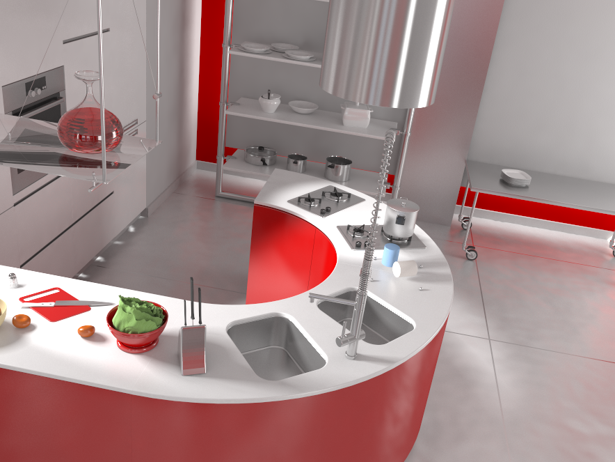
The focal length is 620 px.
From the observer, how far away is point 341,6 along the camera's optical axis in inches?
120

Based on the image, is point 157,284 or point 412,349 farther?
point 157,284

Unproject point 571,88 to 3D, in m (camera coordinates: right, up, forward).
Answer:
(2.30, 1.24, 5.30)

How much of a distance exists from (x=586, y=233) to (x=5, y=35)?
17.5 ft

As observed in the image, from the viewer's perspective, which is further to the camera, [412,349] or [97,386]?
[412,349]

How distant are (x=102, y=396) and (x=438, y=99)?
13.6 ft

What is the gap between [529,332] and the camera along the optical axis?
443cm

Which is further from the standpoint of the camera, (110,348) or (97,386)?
(110,348)

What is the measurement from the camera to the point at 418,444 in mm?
3324

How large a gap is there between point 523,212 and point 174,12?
12.5 feet

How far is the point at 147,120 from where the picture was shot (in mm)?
5036

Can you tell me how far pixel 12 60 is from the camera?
3.17 metres

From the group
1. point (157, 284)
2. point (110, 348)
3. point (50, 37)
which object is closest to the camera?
point (110, 348)

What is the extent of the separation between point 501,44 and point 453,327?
8.29 feet

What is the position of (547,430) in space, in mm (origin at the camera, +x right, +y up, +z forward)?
(1388, -1149, 3532)

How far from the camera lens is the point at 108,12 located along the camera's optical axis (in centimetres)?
408

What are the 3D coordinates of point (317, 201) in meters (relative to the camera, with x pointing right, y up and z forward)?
(0.06, 0.19, 3.87)

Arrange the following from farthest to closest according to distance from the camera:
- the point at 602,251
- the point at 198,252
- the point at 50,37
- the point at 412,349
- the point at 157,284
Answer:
the point at 602,251 > the point at 198,252 > the point at 157,284 > the point at 50,37 > the point at 412,349

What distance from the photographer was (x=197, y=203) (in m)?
5.78

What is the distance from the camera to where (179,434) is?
2272 mm

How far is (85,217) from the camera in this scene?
4.28 m

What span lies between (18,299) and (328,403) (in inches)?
53.6

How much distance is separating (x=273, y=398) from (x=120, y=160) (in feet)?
3.28
